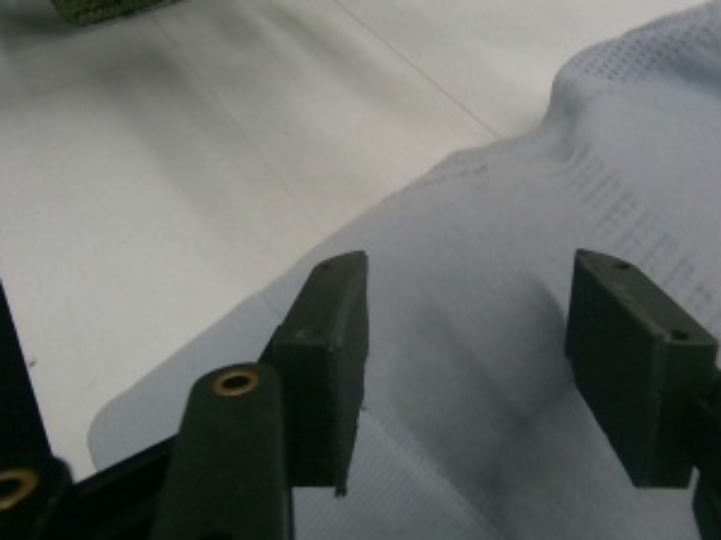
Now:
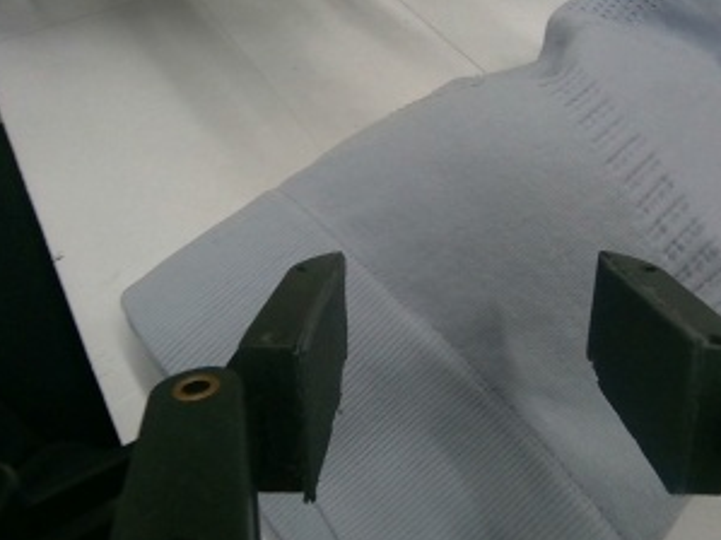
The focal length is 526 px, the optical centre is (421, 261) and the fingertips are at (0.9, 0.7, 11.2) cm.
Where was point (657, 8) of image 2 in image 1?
[672, 61]
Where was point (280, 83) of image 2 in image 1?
[271, 149]
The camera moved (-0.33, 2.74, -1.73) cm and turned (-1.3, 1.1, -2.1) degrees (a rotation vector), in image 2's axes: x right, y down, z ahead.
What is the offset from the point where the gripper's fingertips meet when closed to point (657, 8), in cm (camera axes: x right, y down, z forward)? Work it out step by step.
Match in image 1: (672, 61)
Lens distortion: small
With the camera's turn undone = (672, 61) rotated by (1.3, -1.1, 2.1) degrees = (669, 58)
Parallax in y = 58 - 8 = 50 px
Pixels from centre = 58 - 261 = -203 px
Depth = (focal length * move down - pixels from centre * move ahead) / parallax = (526 * 2.74 - (-203) * (-1.73)) / 50 = (1441.24 - 351.19) / 50 = 1090.05 / 50 = 21.8 cm
Right of the camera ≈ 9.9 cm
Down from the camera ≈ -10.6 cm
Offset = (right, down, depth) - fingertips = (9.9, -10.6, 21.8) - (0.9, 0.7, 11.2) = (9.0, -11.3, 10.6) cm
Between the fingers? no
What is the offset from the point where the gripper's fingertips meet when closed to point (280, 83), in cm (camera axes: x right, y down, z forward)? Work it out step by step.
Match in image 1: (271, 149)
Lens distortion: small
With the camera's turn undone = (271, 149) rotated by (1.3, -1.1, 2.1) degrees = (264, 130)
Parallax in y = 130 - 83 = 47 px
Pixels from centre = 130 - 261 = -131 px
Depth = (focal length * move down - pixels from centre * move ahead) / parallax = (526 * 2.74 - (-131) * (-1.73)) / 47 = (1441.24 - 226.63) / 47 = 1214.61 / 47 = 25.8 cm
Right of the camera = (x - centre x) * depth / focal length = (280 - 421) * 25.8 / 526 = -6.9 cm
Down from the camera = (y - centre y) * depth / focal length = (83 - 261) * 25.8 / 526 = -8.7 cm
Offset = (right, down, depth) - fingertips = (-6.9, -8.7, 25.8) - (0.9, 0.7, 11.2) = (-7.8, -9.4, 14.6) cm
Between the fingers? no
